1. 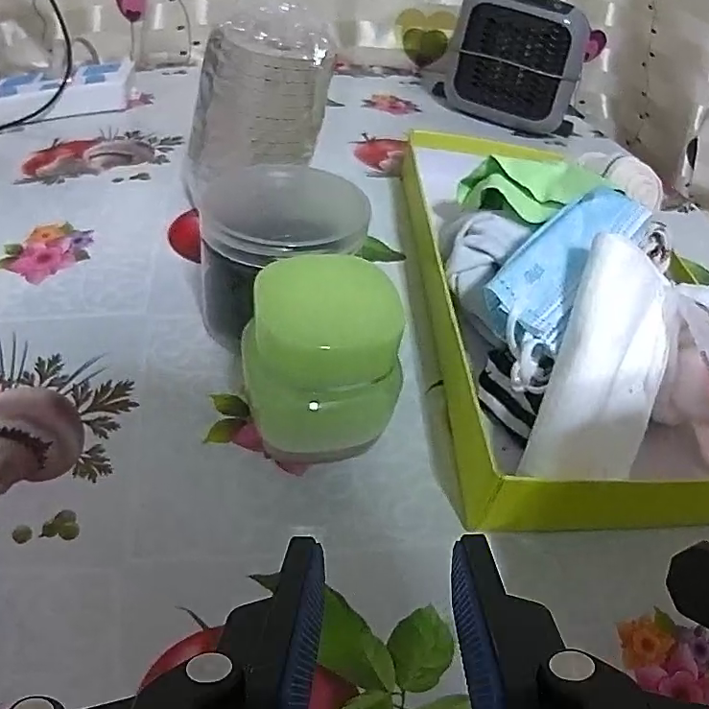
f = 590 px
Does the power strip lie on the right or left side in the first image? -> Left.
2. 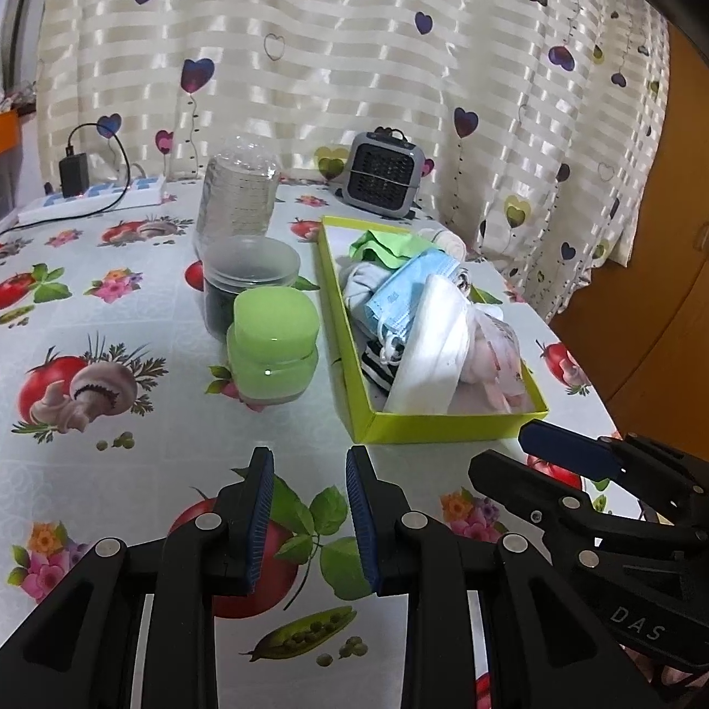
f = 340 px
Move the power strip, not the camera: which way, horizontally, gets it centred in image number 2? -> Right.
